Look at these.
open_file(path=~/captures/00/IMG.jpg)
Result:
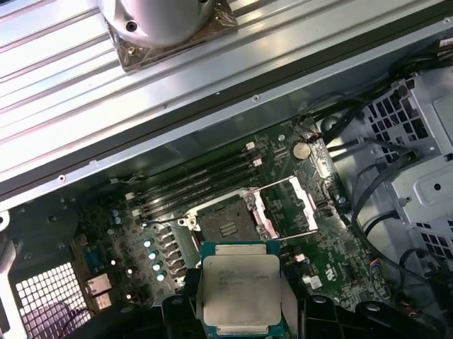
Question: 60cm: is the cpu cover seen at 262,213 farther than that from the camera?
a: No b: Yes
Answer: a: No

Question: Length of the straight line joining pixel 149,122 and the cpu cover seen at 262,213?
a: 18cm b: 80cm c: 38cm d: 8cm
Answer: a: 18cm

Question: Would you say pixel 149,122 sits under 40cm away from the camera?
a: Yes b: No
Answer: a: Yes

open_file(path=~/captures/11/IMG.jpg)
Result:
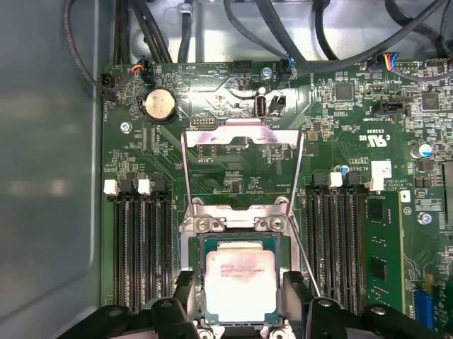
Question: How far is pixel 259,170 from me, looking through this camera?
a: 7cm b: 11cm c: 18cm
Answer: c: 18cm

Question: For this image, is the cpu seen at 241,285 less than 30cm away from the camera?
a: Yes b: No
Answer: a: Yes

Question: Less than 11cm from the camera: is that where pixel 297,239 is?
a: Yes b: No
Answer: b: No

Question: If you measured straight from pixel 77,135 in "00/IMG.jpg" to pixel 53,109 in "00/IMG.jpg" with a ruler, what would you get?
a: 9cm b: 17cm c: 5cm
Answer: c: 5cm

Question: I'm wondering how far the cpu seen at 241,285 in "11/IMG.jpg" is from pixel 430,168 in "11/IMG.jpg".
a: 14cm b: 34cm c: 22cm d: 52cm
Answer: a: 14cm

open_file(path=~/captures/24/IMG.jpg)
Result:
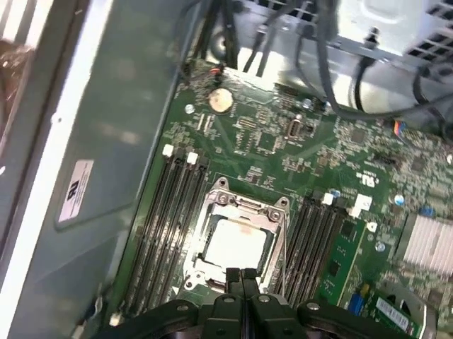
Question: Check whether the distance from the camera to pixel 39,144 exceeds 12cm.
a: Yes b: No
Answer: b: No

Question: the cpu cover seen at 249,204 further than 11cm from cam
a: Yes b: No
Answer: a: Yes

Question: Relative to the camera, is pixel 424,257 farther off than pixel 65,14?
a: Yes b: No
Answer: a: Yes

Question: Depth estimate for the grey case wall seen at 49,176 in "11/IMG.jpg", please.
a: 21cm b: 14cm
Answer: b: 14cm

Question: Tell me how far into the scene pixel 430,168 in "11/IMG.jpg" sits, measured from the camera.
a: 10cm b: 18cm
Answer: b: 18cm

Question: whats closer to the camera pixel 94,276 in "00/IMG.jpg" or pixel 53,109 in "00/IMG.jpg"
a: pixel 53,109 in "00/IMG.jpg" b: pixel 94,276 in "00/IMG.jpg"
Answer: b: pixel 94,276 in "00/IMG.jpg"

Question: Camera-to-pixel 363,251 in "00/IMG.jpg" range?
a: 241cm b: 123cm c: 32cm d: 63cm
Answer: c: 32cm

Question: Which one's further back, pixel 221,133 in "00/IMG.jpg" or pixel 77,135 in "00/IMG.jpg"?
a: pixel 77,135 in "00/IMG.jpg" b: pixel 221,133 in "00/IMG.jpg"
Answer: a: pixel 77,135 in "00/IMG.jpg"

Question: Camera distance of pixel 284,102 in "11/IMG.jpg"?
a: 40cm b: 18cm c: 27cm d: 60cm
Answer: b: 18cm

